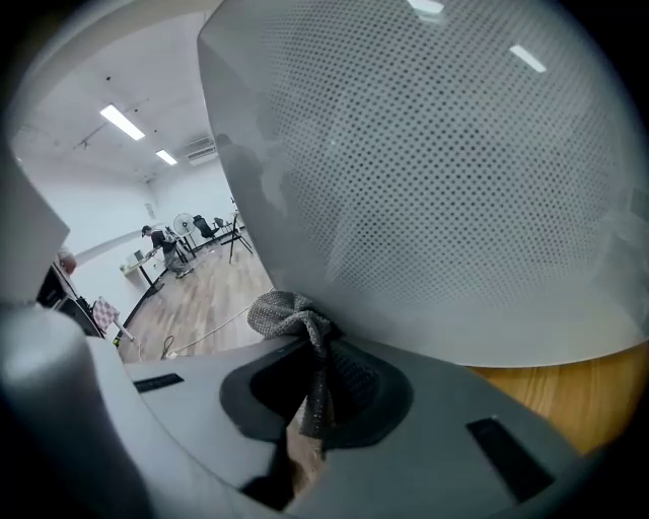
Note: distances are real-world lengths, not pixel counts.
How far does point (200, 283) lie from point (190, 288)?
220mm

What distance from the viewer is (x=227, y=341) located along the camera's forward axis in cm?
104.6

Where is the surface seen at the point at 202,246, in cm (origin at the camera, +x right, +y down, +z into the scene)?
(-426.2, -37.6, 451.5)

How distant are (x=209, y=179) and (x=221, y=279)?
426.3 cm

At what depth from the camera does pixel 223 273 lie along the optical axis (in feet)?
7.461

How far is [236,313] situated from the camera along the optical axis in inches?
52.78

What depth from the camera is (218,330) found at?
1.166 metres

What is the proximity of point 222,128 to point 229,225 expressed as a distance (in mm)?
5848

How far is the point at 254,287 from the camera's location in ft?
5.567

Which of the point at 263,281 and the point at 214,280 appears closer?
the point at 263,281

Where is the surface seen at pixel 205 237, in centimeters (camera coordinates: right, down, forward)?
(-401.4, -67.0, 438.6)

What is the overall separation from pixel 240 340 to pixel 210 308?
2.606ft

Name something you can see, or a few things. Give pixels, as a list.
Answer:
- grey cloth (289, 315)

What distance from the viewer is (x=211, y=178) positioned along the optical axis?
13.622 feet

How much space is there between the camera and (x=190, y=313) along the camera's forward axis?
147.0 centimetres

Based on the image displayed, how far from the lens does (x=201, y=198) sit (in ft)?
13.642
